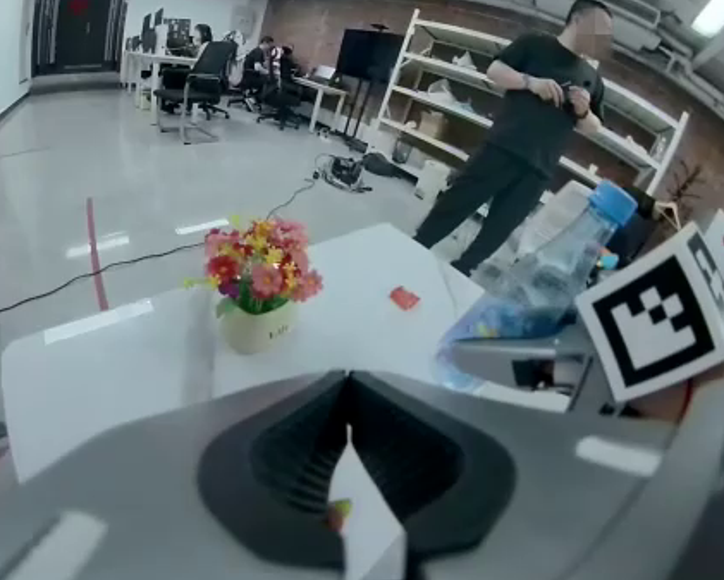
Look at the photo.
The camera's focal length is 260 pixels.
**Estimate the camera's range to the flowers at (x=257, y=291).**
roughly 0.278 m

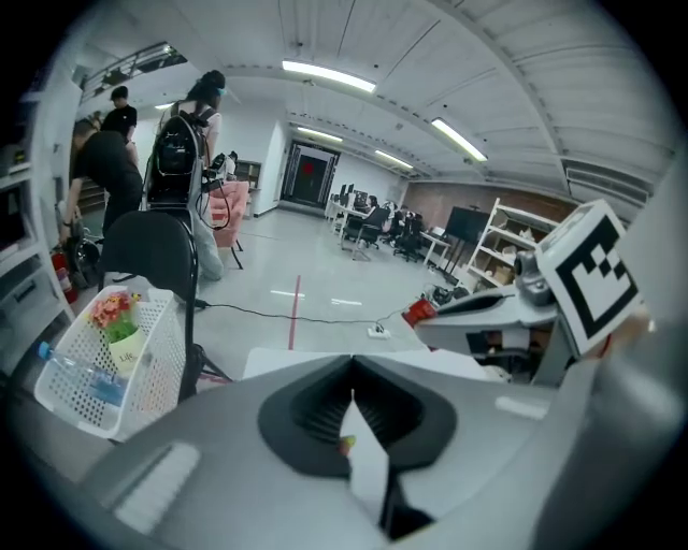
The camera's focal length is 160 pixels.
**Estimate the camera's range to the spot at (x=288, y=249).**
roughly 2.319 m

